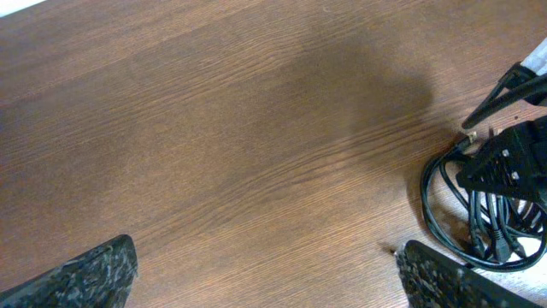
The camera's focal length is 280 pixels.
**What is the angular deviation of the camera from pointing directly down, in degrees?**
12 degrees.

